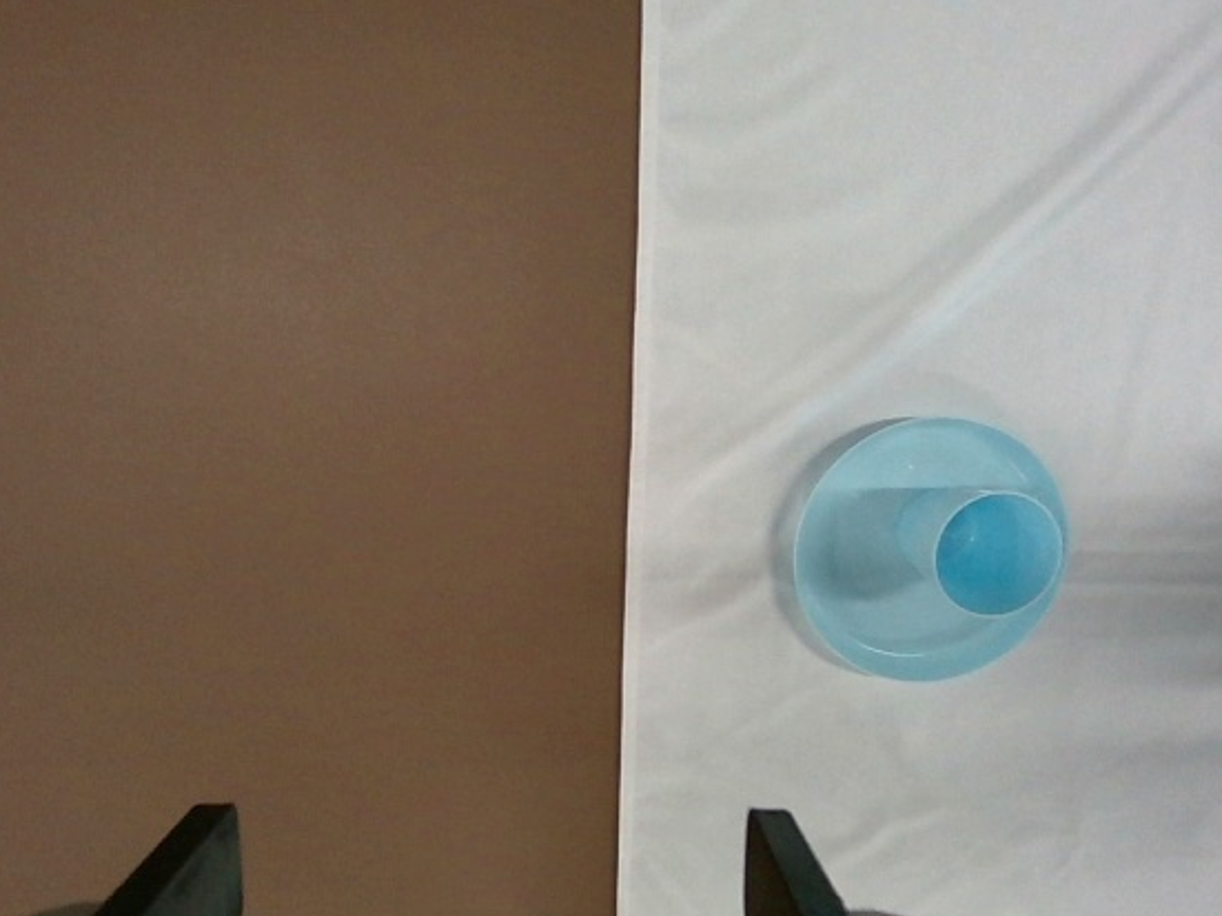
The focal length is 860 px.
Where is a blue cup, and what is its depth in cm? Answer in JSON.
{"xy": [996, 553], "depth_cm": 54.6}
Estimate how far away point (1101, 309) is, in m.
0.558
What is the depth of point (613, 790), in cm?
63.7
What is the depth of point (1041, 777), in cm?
62.7
